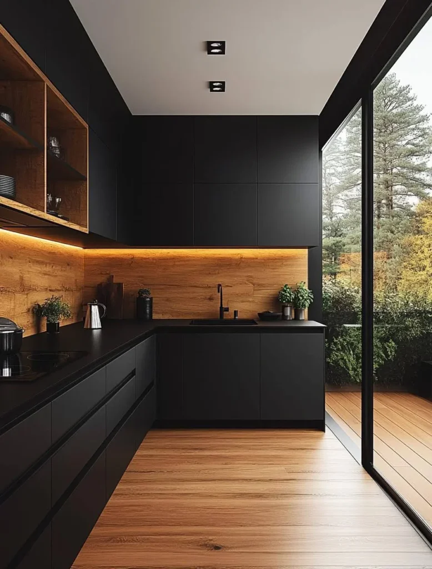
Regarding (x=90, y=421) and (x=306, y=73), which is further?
(x=306, y=73)

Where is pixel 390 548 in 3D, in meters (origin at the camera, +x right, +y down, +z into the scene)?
(0.78, 1.19, 2.50)

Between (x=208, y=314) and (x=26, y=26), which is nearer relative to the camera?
(x=26, y=26)

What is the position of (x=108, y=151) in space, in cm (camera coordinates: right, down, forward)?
(-76, -94, 394)

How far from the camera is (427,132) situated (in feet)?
7.82

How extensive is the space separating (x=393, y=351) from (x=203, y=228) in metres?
2.30

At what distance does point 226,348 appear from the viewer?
4465 millimetres

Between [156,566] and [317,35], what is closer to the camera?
[156,566]

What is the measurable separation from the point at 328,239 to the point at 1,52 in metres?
3.54

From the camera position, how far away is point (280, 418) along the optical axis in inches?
177

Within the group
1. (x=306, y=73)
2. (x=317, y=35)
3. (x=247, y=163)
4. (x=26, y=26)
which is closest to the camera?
(x=26, y=26)

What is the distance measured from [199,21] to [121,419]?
2.26 meters

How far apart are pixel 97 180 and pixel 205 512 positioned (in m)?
2.12

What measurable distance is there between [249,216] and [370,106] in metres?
1.58

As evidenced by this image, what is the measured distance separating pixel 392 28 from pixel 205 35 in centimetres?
105

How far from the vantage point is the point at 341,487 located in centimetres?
327

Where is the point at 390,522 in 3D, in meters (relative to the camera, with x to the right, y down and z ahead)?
(0.87, 1.19, 2.78)

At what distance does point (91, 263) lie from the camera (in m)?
5.12

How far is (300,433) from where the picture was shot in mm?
4430

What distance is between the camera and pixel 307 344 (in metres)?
4.47

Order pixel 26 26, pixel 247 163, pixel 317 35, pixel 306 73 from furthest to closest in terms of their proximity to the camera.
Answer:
pixel 247 163 > pixel 306 73 > pixel 317 35 > pixel 26 26

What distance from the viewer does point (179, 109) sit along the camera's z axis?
465 cm

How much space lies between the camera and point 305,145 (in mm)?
4832
